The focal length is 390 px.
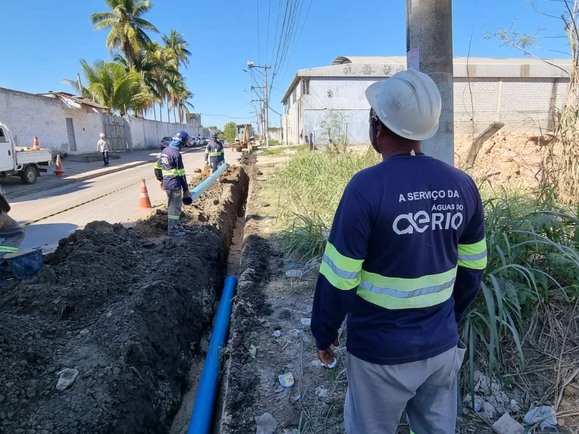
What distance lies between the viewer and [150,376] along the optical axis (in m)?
2.87

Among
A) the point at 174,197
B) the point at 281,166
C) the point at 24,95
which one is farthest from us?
the point at 24,95

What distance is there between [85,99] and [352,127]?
17.3 meters

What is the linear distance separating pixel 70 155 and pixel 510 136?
21418 mm

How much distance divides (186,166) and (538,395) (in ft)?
58.5

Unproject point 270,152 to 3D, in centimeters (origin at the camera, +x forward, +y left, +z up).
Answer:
(2575, 128, 425)

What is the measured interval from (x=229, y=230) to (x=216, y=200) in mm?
956

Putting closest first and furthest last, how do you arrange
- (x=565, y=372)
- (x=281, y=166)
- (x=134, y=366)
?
1. (x=565, y=372)
2. (x=134, y=366)
3. (x=281, y=166)

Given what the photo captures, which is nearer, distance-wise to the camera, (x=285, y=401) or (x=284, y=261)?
(x=285, y=401)

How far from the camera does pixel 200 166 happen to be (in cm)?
1844

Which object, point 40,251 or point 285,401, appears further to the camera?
point 40,251

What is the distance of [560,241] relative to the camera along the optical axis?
107 inches

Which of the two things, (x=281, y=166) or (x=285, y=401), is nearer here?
(x=285, y=401)

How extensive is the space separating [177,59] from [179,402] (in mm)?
48193

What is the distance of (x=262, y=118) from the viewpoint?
52.8 metres

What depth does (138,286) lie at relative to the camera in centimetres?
387

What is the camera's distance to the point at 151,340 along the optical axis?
3.11 metres

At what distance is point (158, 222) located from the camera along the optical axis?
6.65m

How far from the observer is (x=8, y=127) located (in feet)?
55.0

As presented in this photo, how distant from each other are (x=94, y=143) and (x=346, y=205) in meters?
26.4

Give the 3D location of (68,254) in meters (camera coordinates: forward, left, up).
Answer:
(4.60, 2.60, -0.45)

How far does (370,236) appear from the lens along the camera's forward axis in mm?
1302

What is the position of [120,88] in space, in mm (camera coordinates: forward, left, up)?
(26369, 11370, 8691)
